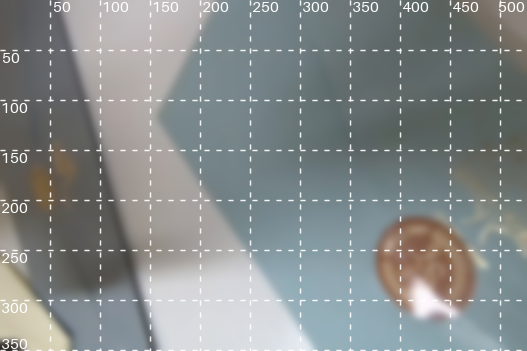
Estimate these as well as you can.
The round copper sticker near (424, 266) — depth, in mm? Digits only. 136
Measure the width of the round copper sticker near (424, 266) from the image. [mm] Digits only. 29
